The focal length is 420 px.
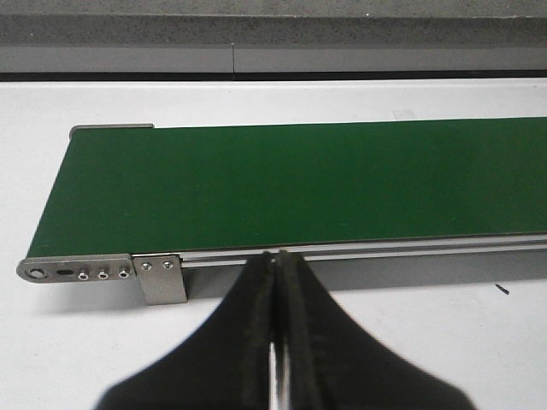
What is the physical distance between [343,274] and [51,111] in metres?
0.413

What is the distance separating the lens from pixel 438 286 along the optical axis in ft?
1.248

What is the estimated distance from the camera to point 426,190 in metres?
0.367

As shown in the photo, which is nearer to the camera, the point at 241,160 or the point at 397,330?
the point at 397,330

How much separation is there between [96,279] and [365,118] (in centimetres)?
38.1

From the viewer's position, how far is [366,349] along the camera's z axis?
0.070 m

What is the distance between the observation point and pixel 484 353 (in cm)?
34.0

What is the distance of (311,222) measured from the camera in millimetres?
337

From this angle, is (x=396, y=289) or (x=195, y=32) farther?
(x=195, y=32)

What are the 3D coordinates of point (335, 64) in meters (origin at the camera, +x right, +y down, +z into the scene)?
(0.087, -0.174, 0.600)

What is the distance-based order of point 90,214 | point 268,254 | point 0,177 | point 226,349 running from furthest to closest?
point 0,177, point 90,214, point 268,254, point 226,349

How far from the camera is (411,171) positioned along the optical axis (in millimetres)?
384

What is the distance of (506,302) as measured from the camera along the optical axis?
1.220 feet

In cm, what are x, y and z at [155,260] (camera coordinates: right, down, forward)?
(-8.9, 5.6, 31.3)

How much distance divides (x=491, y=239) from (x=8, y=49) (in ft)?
1.954

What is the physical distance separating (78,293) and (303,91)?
38.2cm

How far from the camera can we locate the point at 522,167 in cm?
39.2

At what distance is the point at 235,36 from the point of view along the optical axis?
0.552 metres

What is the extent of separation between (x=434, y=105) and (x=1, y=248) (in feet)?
1.752

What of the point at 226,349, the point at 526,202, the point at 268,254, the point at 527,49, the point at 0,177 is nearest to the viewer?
the point at 226,349

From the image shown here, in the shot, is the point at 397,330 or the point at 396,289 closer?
the point at 397,330

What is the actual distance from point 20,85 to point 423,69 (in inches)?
22.14

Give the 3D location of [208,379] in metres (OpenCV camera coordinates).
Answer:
(-0.009, 0.028, 0.060)
